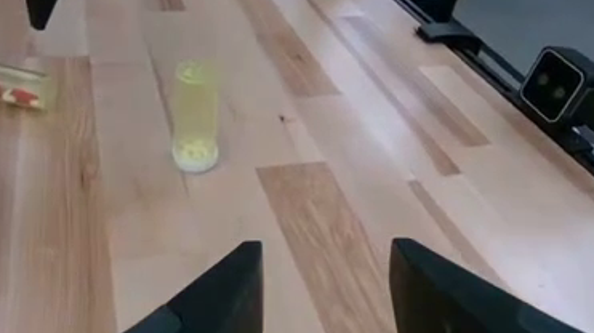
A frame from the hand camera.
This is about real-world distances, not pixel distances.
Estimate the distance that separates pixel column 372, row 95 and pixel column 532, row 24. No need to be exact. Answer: around 281 centimetres
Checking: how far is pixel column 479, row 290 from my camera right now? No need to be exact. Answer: around 8 centimetres
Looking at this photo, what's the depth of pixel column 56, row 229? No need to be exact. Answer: around 25 centimetres
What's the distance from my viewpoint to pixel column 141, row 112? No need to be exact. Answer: around 34 centimetres
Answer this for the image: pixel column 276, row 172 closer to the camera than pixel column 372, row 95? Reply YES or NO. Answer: YES
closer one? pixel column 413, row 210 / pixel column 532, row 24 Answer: pixel column 413, row 210
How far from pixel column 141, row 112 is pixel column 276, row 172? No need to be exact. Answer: around 10 centimetres
